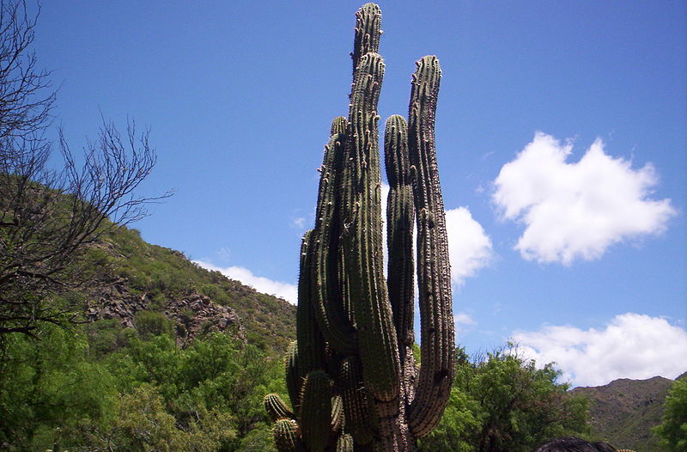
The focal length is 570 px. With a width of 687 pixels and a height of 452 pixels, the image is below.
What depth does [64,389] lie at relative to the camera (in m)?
12.5

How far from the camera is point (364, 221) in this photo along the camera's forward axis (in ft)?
26.2

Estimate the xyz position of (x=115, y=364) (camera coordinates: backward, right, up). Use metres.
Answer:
(-21.70, -8.70, -5.29)

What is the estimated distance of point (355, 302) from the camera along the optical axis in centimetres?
752

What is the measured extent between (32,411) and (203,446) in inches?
143

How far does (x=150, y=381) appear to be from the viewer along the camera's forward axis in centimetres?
1881

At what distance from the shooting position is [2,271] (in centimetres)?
708

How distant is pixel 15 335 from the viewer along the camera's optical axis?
11805mm

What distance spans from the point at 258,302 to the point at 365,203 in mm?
50145

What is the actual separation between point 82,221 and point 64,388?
6.73 metres

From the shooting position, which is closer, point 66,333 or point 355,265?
point 355,265

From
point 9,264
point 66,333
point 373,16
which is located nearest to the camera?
point 9,264

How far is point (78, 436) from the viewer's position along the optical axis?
1224cm

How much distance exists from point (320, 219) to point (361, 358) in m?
2.54

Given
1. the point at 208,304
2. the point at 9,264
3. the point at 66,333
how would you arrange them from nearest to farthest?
the point at 9,264 → the point at 66,333 → the point at 208,304

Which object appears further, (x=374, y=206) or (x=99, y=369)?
(x=99, y=369)

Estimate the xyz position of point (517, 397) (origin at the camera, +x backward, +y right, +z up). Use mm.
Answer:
(-20219, 6180, -6089)

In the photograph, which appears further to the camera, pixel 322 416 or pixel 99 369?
pixel 99 369

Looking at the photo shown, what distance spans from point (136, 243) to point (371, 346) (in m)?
52.3

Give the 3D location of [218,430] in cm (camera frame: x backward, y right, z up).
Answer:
(-1369, -301, -493)

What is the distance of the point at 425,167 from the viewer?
891 cm

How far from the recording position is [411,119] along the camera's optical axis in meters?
9.48

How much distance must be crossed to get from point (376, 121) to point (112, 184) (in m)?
4.27
